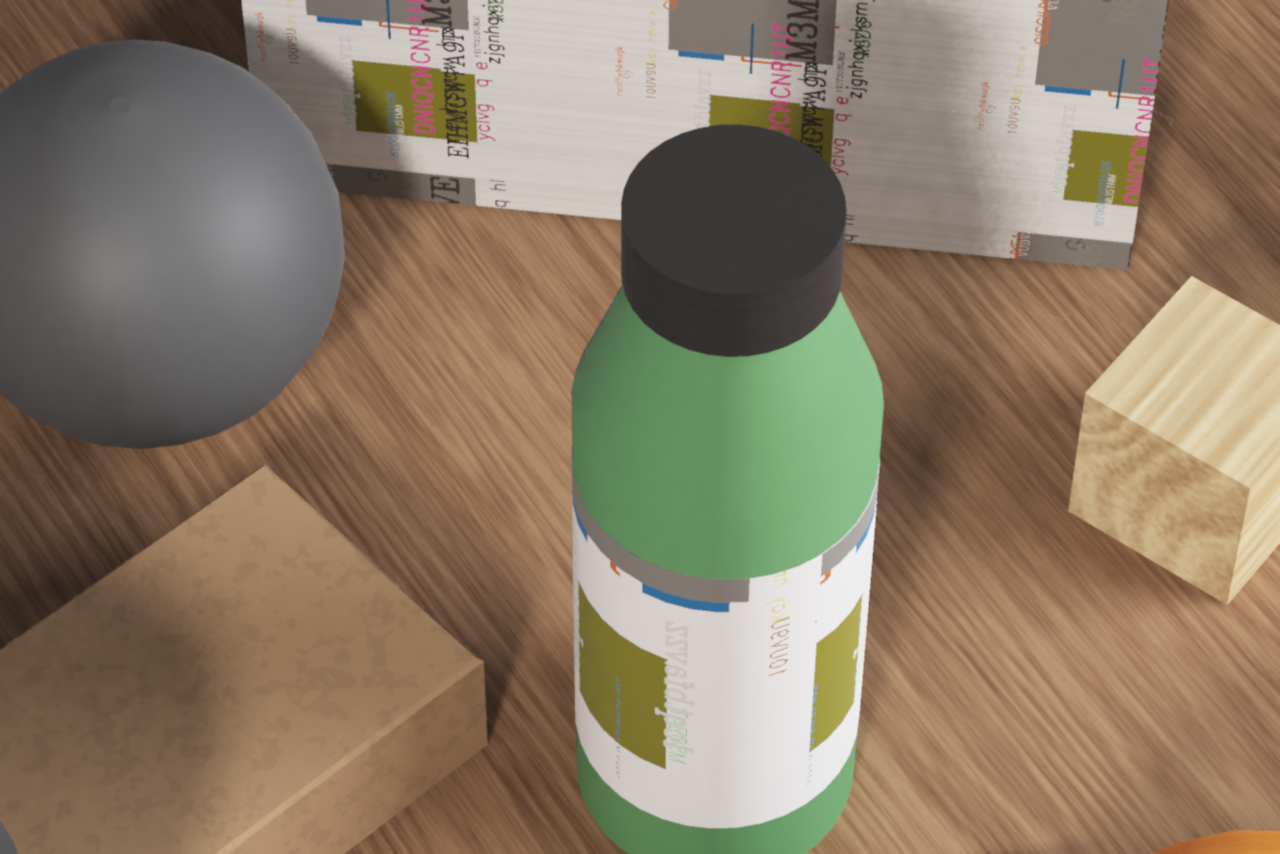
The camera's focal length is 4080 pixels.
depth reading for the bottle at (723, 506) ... 55.9cm
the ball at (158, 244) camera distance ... 63.5cm
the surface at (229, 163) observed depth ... 64.2cm
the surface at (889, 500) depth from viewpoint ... 67.8cm
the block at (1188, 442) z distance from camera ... 64.6cm
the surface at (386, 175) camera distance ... 71.4cm
